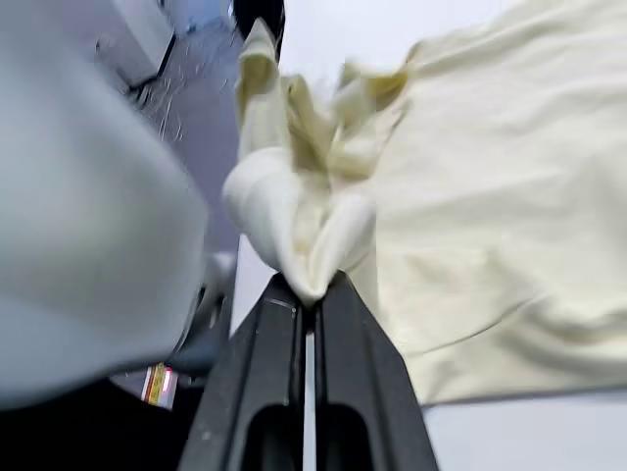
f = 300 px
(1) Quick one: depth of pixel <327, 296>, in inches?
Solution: I'd estimate 2.8 in.
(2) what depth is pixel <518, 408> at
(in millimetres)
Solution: Pixel <518, 408> sits about 131 mm away.
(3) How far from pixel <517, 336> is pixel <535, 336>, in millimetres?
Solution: About 7 mm apart.
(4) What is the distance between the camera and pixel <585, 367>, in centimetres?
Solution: Its depth is about 12.5 cm.
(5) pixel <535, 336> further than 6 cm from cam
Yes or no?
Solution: yes
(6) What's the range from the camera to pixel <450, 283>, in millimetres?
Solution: The depth is 157 mm.
